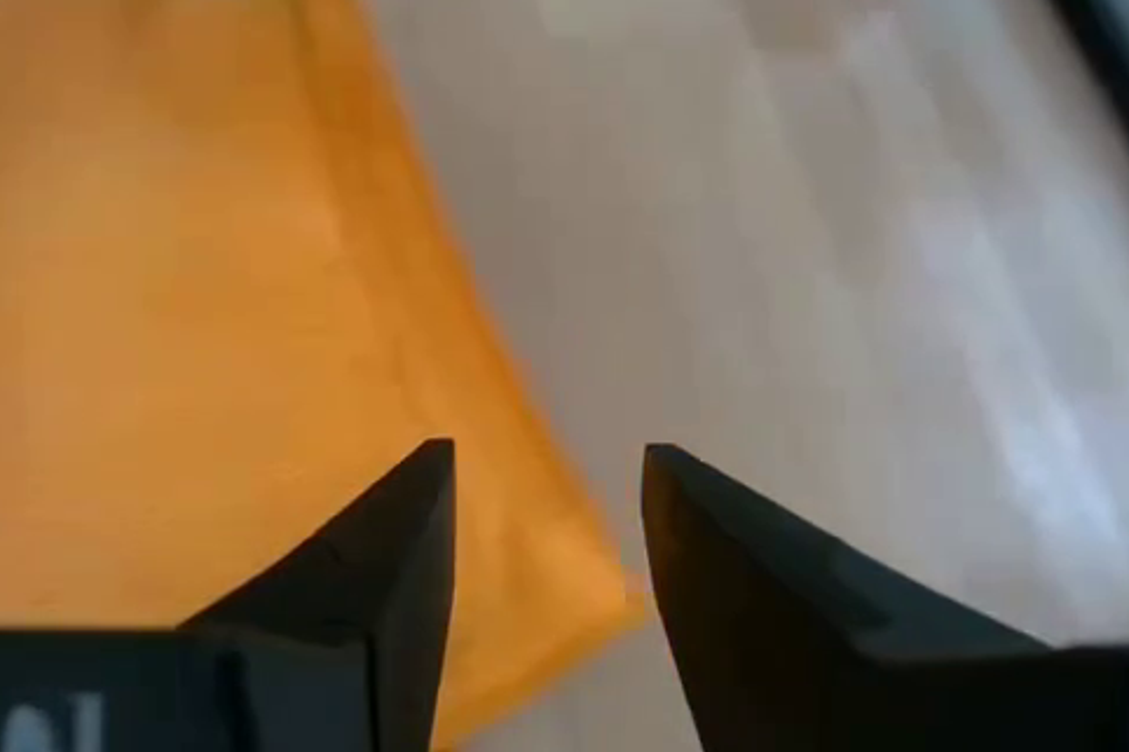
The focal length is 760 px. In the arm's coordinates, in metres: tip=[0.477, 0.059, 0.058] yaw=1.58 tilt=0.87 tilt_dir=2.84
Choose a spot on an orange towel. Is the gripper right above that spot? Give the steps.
Orange towel: at (108, 326)
Where the gripper would land: (411, 578)
Error right in the image ≈ -0.073 m
Error up in the image ≈ 0.049 m
Image right, in the arm's axes = (cos(yaw), sin(yaw)) = (cos(1.58), sin(1.58)) = (-0.009, 1.000)
Image up, in the arm's axes = (-sin(yaw), cos(yaw)) = (-1.000, -0.009)
Move = error right * image right + error up * image up = -0.073 * (-0.009, 1.000) + 0.049 * (-1.000, -0.009) = (-0.048, -0.073) m
Target = tip + move = (0.477, 0.059) + (-0.048, -0.073) = (0.429, -0.014) m
Distance to move = sqrt((-0.048)^2 + (-0.073)^2) = 0.087 m
Lined up (within 0.02 m)? 0.087 >= 0.02, so no
